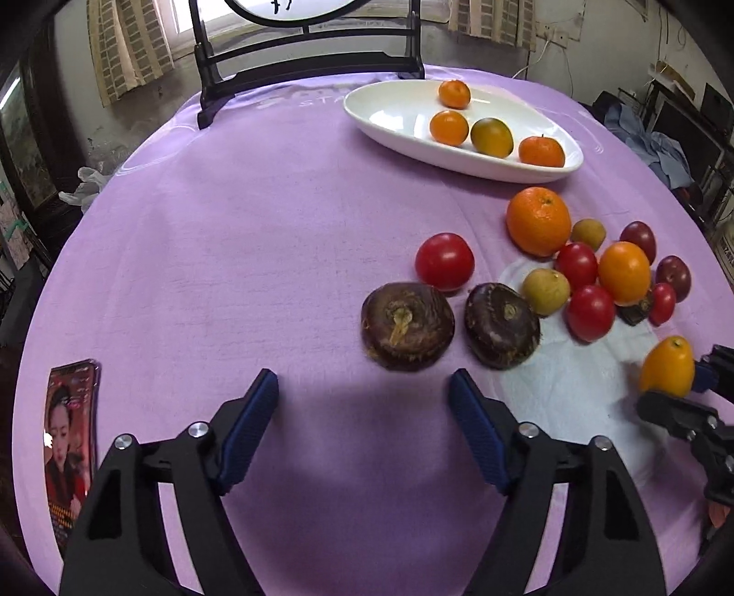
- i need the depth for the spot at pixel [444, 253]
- Roughly 13.1 cm.
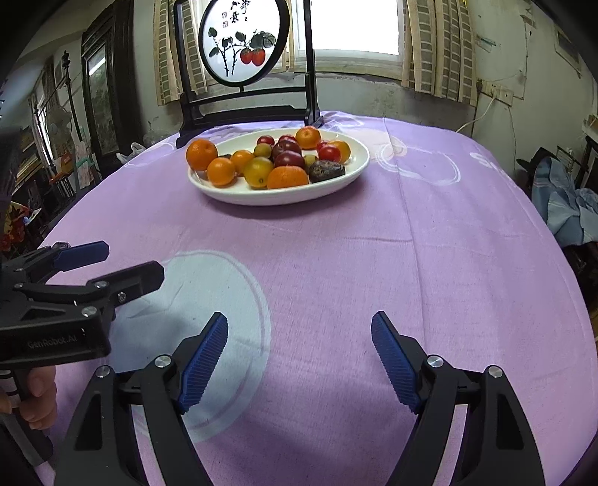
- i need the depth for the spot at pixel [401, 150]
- Roughly 35.3 cm.
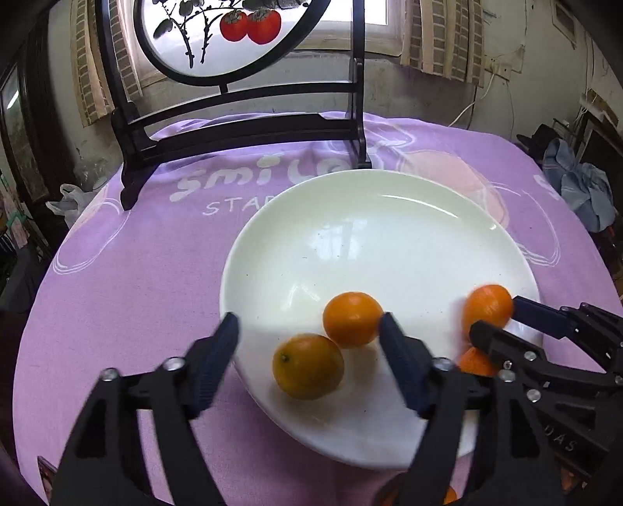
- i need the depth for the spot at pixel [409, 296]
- Roughly 17.3 cm.
